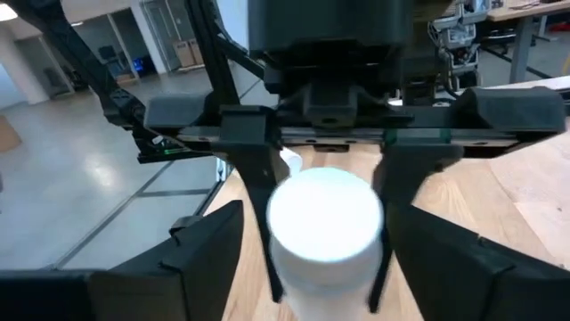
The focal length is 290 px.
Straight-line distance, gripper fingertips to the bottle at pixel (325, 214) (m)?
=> 0.016 m
